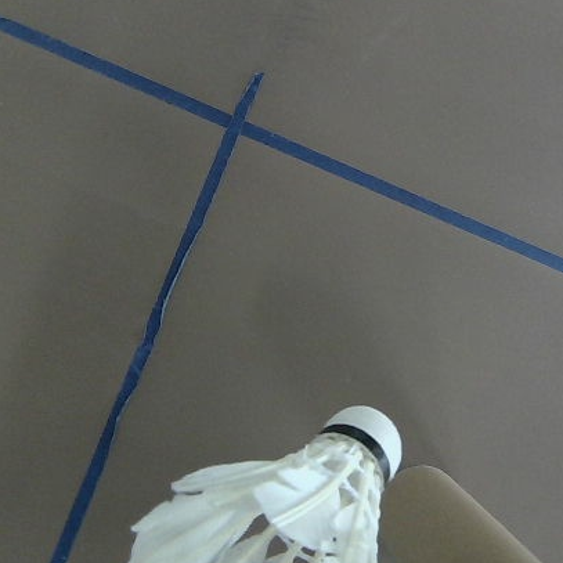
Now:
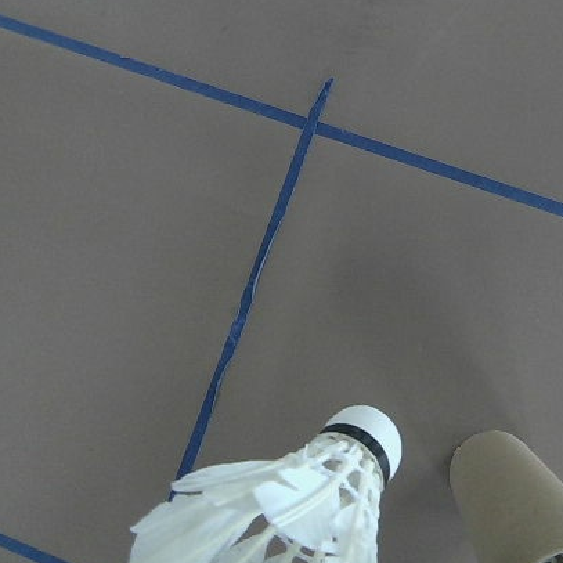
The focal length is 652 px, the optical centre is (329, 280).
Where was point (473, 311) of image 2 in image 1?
[404, 339]
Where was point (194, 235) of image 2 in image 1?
[93, 243]
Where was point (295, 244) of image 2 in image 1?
[213, 258]
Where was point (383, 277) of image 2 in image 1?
[310, 299]
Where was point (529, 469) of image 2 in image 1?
[470, 520]
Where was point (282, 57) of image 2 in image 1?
[205, 43]
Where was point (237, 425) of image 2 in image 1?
[139, 461]
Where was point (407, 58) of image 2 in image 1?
[345, 60]
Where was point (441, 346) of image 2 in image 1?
[369, 375]
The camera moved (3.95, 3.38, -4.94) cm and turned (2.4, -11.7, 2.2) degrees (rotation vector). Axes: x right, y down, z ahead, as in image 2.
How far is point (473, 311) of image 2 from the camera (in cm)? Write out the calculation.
In image 1: (404, 339)
Lens distortion: small
With the camera's turn undone = (404, 339) rotated by (-2.4, 11.7, -2.2) degrees = (548, 364)
Parallax in x = 548 − 473 = 75 px
Pixels from centre = 548 − 329 = 219 px
Depth = (focal length × move right − pixels from centre × move ahead) ÷ parallax = (652 × 3.95 − 219 × (-4.94)) ÷ 75 = (2575.4 − (-1081.86)) ÷ 75 = 3657.26 ÷ 75 = 48.8 cm
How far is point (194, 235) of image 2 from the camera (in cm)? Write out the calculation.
In image 1: (93, 243)
Lens distortion: small
With the camera's turn undone = (93, 243) rotated by (-2.4, 11.7, -2.2) degrees = (235, 278)
Parallax in y = 278 − 235 = 43 px
Pixels from centre = 278 − 280 = -2 px
Depth = (focal length × move down − pixels from centre × move ahead) ÷ parallax = (652 × 3.38 − (-2) × (-4.94)) ÷ 43 = (2203.76 − 9.88) ÷ 43 = 2193.88 ÷ 43 = 51.0 cm
